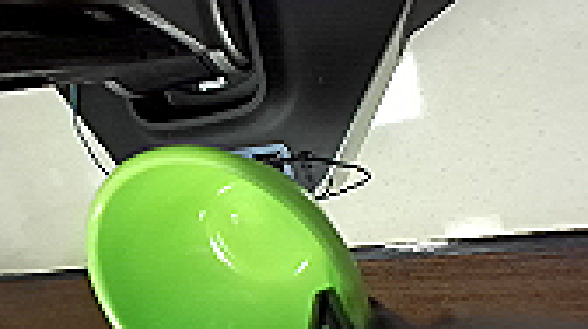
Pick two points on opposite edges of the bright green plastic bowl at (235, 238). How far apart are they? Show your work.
Actual size: about 11.7 cm
Opposite edges: (89, 238), (337, 238)
Size in the image = 337 - 89 = 248 px
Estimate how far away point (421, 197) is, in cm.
74.9
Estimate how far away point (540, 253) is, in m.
0.690
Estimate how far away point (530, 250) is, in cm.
69.7
